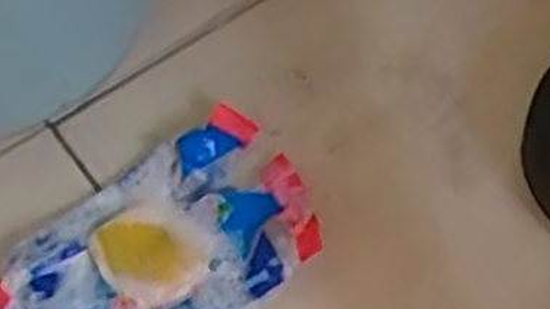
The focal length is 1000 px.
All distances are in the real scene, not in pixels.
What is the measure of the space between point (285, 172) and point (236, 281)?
64mm

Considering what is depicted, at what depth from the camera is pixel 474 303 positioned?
0.500 m

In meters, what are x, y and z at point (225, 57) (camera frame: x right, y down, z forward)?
(-0.028, -0.055, 0.578)

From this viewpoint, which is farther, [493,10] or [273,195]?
[493,10]

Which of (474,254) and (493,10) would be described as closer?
(474,254)

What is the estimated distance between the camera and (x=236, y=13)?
598mm

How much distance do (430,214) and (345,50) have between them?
0.116 metres

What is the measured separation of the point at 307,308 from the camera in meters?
0.501

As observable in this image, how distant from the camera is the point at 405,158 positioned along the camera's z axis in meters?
0.544

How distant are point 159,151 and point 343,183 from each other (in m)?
0.100

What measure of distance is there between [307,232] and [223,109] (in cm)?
8.4

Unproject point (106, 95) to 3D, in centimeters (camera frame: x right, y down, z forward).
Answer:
(-9.4, -3.3, 57.2)

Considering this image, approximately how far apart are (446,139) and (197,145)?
13.6 centimetres

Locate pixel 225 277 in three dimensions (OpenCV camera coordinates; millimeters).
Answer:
(-25, 62, 509)

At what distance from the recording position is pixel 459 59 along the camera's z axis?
0.574m

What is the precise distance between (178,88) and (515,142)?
0.626 ft

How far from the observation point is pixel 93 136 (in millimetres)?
565

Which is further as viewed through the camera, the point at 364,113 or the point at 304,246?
the point at 364,113

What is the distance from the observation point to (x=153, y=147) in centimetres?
54.8

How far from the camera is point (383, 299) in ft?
1.658

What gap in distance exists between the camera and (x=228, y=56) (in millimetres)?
578
